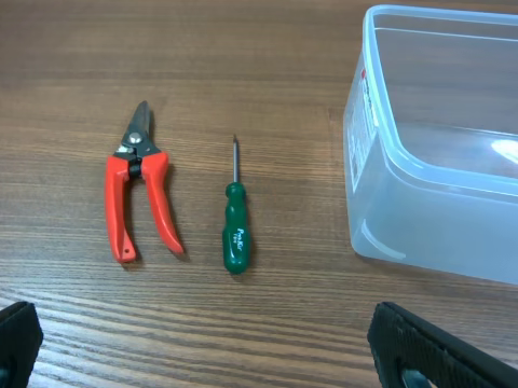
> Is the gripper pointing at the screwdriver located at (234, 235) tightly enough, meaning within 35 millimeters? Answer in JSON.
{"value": false}
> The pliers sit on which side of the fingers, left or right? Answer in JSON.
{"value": "left"}
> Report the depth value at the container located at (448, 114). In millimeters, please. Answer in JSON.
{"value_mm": 317}
